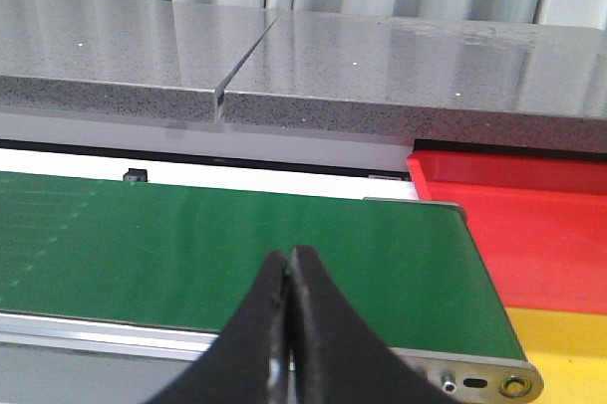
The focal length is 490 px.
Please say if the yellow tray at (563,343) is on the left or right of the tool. right
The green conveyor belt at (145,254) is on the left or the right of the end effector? left
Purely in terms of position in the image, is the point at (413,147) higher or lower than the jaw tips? higher
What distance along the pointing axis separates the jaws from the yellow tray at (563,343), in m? 0.177 meters
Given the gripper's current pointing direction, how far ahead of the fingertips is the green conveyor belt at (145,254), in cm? 17.2 centimeters
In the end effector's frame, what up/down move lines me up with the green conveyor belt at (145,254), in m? down 0.099 meters
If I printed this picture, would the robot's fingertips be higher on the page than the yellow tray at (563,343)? yes
